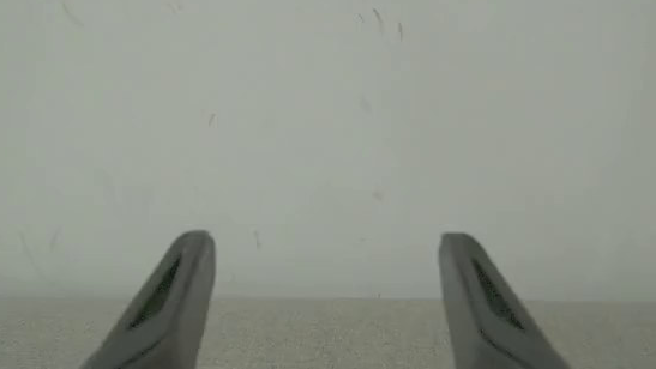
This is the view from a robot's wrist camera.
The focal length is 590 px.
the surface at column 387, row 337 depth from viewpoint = 406 millimetres
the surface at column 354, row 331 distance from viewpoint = 415 millimetres
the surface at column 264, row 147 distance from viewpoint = 555 millimetres
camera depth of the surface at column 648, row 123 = 493 millimetres
